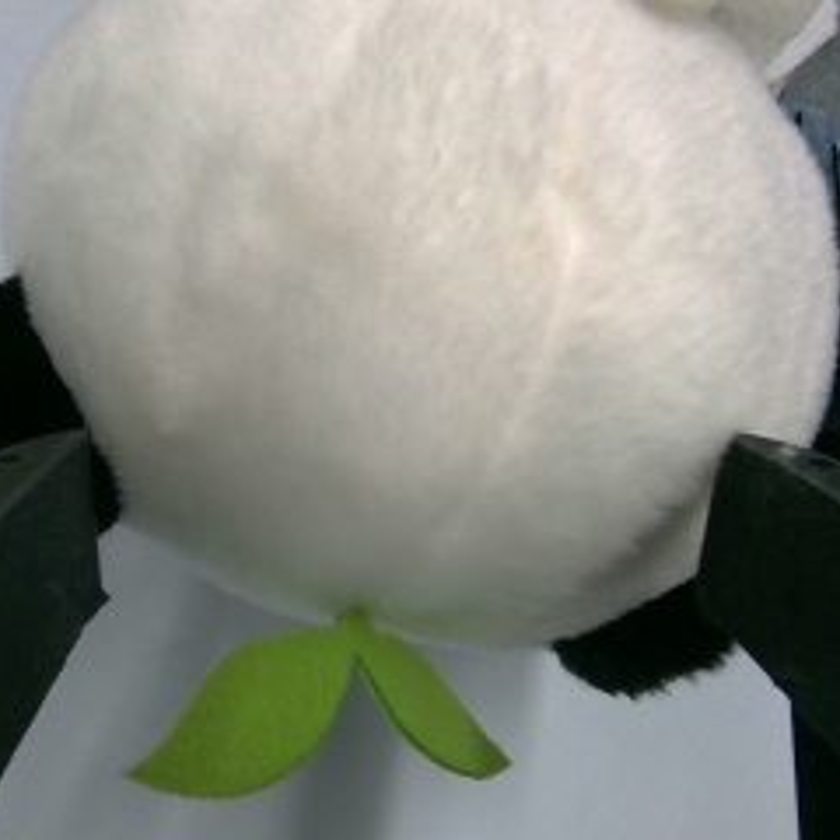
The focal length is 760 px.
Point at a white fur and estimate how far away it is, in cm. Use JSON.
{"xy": [421, 232], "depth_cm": 9.7}
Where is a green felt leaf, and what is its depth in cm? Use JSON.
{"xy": [439, 726], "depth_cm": 9.1}
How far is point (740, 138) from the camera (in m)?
0.105
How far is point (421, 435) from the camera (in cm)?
10.0
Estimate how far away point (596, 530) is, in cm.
9.3
